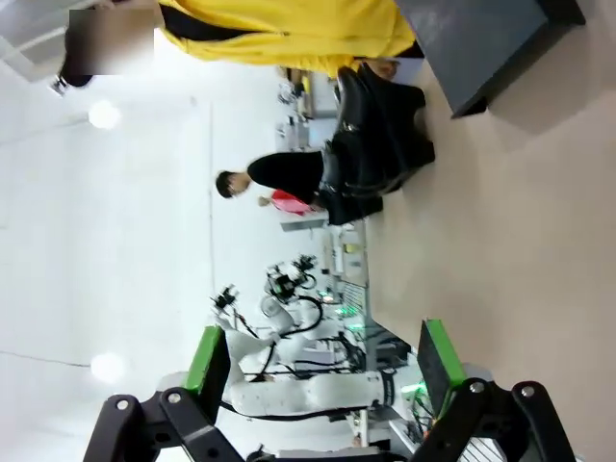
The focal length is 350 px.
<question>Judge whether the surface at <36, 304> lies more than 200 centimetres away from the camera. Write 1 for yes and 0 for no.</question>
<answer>1</answer>
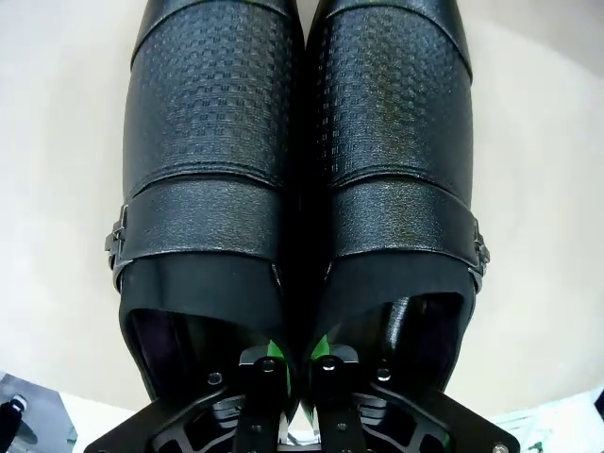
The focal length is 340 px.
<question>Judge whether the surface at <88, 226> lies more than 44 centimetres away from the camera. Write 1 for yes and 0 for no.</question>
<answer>0</answer>
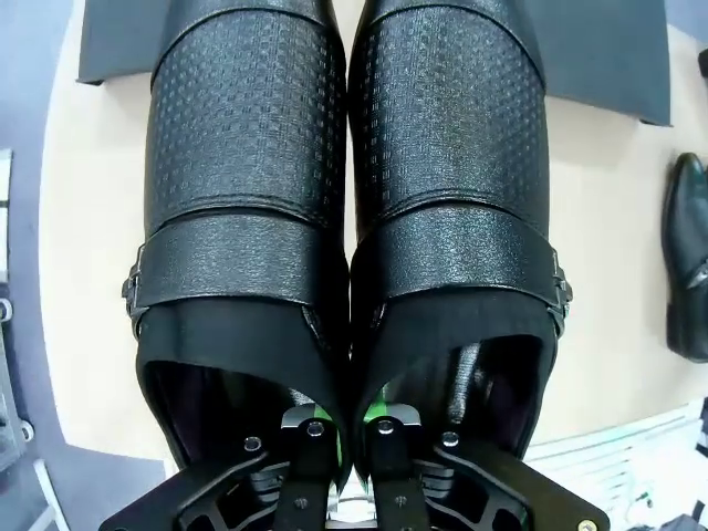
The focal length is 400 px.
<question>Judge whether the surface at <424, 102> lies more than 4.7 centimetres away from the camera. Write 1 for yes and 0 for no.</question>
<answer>1</answer>
